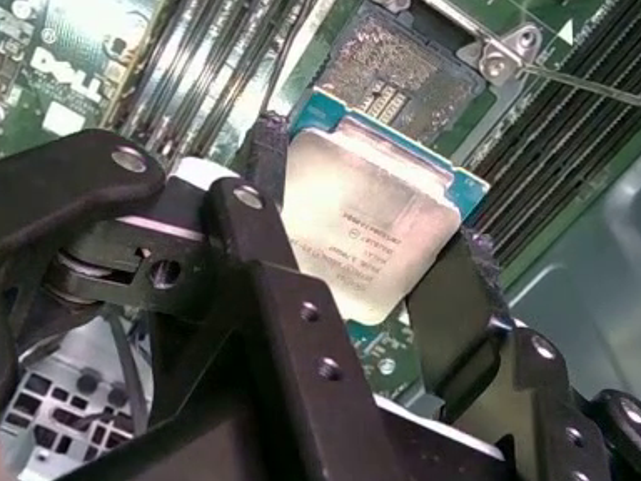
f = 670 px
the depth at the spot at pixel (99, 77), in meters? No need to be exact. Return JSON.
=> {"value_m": 0.24}
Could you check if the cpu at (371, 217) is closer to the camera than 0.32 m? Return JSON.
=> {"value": true}
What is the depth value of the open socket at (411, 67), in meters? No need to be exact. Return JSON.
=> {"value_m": 0.23}
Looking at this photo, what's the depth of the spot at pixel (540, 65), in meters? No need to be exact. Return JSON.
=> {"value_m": 0.23}
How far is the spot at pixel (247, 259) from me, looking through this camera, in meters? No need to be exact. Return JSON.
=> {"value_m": 0.09}
